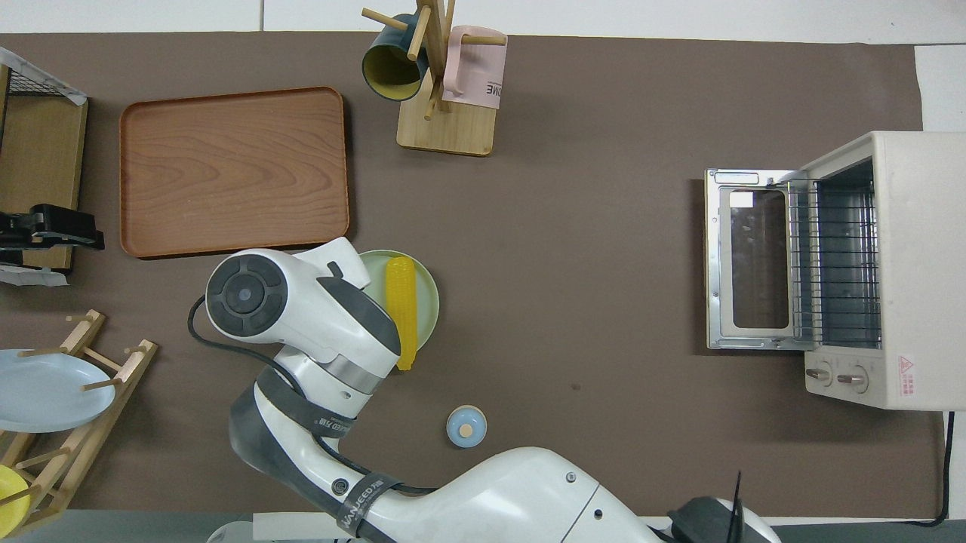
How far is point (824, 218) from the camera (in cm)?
83.1
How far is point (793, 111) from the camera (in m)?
0.88
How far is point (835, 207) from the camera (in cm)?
83.7
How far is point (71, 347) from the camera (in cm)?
81.6
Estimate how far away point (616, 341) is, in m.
0.84
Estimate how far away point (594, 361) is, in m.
0.84
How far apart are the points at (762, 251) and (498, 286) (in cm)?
43.8
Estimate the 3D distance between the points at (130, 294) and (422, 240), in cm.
48.3
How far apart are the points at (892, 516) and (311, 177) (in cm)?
107.9
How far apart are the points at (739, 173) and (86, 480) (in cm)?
114.7
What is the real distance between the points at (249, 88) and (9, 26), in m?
0.43
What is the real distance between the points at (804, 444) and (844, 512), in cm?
11.4
